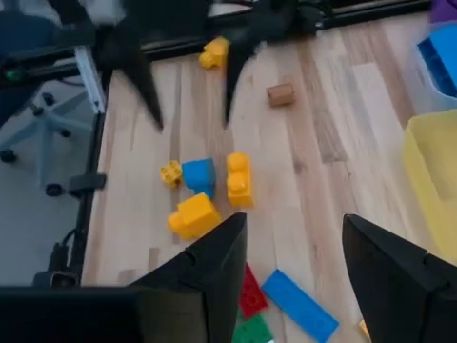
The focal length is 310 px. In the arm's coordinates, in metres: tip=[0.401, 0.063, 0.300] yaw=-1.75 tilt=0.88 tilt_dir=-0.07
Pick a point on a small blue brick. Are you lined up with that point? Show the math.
Small blue brick: pixel (290, 298)
Where the gripper would land if it went straight down: (307, 309)
Offset right in the picture ≈ -0.019 m
Offset up in the picture ≈ 0.012 m
Picture right, in the arm's axes = (cos(yaw), sin(yaw)) = (cos(-1.75), sin(-1.75)) = (-0.178, -0.984)
Picture up, in the arm's axes = (-sin(yaw), cos(yaw)) = (0.984, -0.178)
Move = offset right × picture right + offset up × picture up = -0.019 × (-0.178, -0.984) + 0.012 × (0.984, -0.178) = (0.015, 0.017) m
New position = tip + move = (0.401, 0.063) + (0.015, 0.017) = (0.416, 0.080) m
Distance to move = √(0.015² + 0.017²) = 0.023 m
Lined up (within 0.02 m)? 0.023 ≥ 0.02, so no
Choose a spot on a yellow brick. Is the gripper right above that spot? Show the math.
Yellow brick: pixel (240, 194)
Where the gripper would land if it went straight down: (307, 309)
Offset right in the picture ≈ -0.081 m
Offset up in the picture ≈ 0.140 m
Picture right, in the arm's axes = (cos(yaw), sin(yaw)) = (cos(-1.75), sin(-1.75)) = (-0.178, -0.984)
Picture up, in the arm's axes = (-sin(yaw), cos(yaw)) = (0.984, -0.178)
Move = offset right × picture right + offset up × picture up = -0.081 × (-0.178, -0.984) + 0.140 × (0.984, -0.178) = (0.152, 0.055) m
New position = tip + move = (0.401, 0.063) + (0.152, 0.055) = (0.553, 0.118) m
Distance to move = √(0.152² + 0.055²) = 0.162 m
Lined up (within 0.02 m)? 0.162 ≥ 0.02, so no
